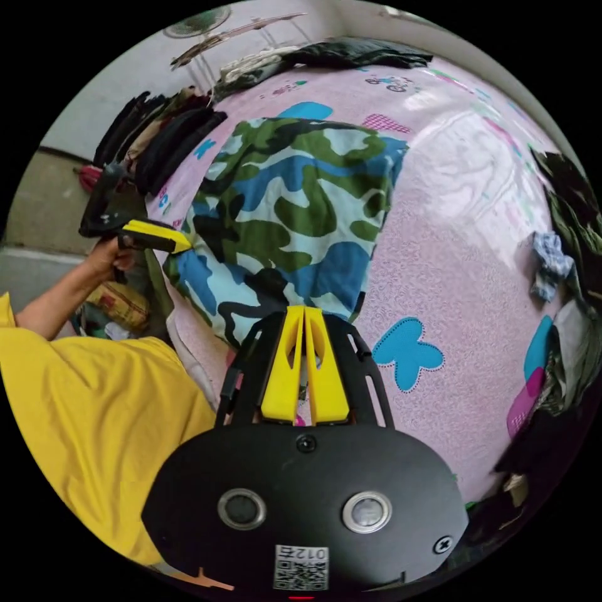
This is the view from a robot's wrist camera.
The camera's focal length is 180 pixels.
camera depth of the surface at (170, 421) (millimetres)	175
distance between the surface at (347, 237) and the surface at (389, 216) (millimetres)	92
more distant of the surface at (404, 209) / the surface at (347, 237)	surface at (404, 209)
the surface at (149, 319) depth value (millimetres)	1509
